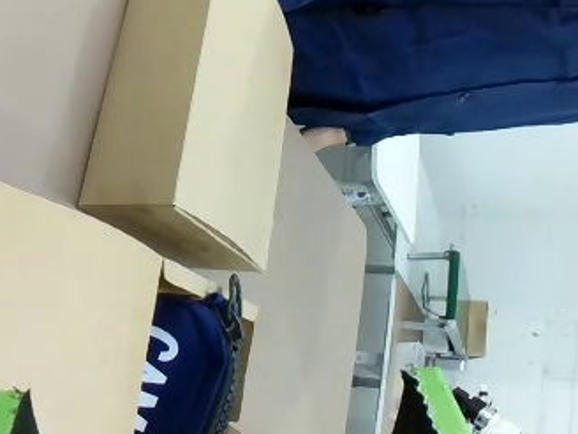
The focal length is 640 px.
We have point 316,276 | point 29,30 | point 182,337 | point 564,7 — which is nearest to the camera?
point 29,30

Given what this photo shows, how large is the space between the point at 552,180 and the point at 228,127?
3.412 m

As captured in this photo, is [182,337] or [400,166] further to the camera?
[400,166]

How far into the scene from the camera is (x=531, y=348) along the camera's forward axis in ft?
11.348

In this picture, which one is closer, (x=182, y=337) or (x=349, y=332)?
(x=182, y=337)

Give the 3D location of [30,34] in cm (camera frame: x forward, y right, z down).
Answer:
(40.9, -17.7, -13.0)

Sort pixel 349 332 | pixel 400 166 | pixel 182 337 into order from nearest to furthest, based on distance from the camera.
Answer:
1. pixel 182 337
2. pixel 349 332
3. pixel 400 166

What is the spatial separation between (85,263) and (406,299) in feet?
6.657

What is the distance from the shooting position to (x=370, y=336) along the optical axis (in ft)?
8.705

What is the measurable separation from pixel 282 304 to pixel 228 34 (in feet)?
1.506

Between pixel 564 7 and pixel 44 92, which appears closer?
pixel 44 92

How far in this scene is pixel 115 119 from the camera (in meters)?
0.470

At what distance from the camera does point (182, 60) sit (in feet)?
1.528

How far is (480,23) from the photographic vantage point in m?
0.783

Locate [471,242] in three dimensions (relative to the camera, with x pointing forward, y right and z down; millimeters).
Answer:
(3820, 1122, 150)

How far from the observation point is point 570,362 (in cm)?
335.8

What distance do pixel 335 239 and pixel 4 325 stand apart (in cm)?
84.8

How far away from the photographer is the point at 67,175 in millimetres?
450

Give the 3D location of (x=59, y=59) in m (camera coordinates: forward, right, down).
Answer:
(0.440, -0.166, -0.118)

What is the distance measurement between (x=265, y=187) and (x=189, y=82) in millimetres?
147

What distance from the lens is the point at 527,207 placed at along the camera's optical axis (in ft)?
12.335

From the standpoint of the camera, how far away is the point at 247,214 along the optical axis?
21.27 inches

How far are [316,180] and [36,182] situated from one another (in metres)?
0.630
